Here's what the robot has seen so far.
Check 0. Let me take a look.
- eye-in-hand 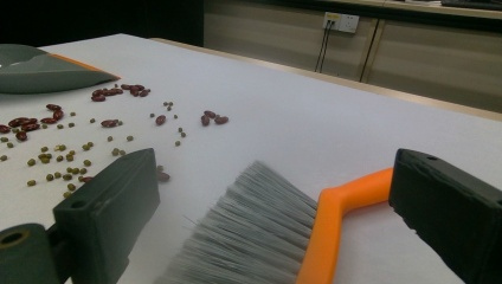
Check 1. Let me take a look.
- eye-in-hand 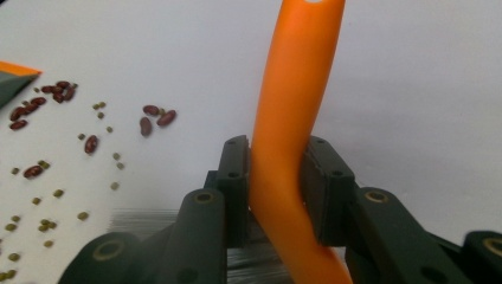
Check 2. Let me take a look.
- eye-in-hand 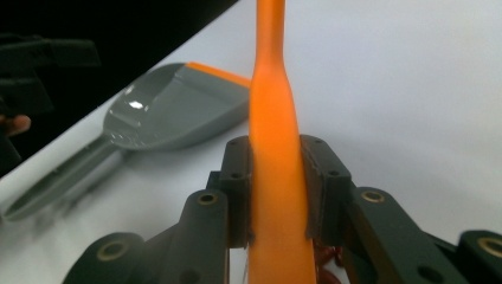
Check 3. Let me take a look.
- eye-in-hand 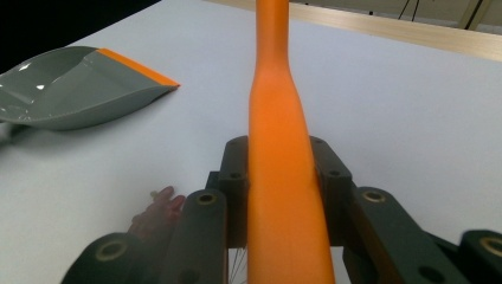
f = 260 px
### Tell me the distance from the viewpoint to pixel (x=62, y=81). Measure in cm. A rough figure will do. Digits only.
32

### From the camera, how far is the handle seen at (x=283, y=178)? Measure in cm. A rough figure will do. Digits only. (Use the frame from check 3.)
8

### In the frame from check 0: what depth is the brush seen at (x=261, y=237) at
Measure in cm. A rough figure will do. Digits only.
16

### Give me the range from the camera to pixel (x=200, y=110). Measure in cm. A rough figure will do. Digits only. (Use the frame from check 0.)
30

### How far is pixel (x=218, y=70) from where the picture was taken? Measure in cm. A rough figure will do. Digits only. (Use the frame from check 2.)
33

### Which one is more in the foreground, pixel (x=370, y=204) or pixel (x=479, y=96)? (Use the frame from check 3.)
pixel (x=370, y=204)

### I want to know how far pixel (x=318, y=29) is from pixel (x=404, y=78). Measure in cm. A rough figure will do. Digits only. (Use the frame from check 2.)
14

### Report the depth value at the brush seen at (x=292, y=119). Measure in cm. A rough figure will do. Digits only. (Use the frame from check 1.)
8

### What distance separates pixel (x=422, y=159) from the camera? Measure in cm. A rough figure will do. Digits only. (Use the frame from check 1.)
14

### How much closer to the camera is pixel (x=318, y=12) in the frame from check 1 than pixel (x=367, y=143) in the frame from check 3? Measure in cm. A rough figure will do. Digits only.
12

